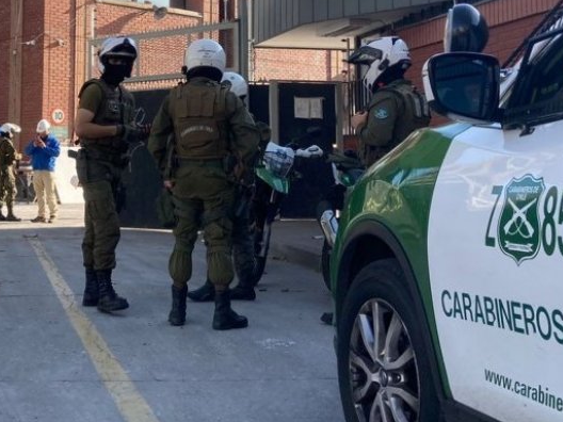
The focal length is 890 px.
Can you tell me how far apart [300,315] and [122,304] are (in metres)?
1.42

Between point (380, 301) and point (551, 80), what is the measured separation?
1.08m

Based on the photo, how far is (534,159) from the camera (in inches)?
107

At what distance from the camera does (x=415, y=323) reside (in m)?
3.24

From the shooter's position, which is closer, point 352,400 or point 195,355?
point 352,400

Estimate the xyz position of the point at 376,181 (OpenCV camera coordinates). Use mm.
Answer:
(397, -122, 3751)

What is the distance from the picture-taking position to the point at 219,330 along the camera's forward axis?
6401 millimetres

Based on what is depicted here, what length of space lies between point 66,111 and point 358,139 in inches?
772

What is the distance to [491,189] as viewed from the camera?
286 cm

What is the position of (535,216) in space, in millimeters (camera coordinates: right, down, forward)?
(722, 17, 2578)

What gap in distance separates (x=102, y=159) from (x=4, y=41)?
20.0 m

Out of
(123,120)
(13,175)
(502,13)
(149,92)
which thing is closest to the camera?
(123,120)

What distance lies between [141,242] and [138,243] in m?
0.16

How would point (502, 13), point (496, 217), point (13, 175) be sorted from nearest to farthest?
1. point (496, 217)
2. point (502, 13)
3. point (13, 175)

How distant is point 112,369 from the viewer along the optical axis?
207 inches

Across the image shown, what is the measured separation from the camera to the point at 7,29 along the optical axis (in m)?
25.2

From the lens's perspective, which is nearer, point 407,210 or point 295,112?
point 407,210

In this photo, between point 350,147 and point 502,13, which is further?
point 350,147

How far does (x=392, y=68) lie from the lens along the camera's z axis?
6.43 m

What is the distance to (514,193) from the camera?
273 cm

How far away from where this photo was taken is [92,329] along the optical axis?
6.37 meters

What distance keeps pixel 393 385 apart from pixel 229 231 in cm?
306

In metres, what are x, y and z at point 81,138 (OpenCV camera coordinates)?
(-1.55, -0.57, 6.84)
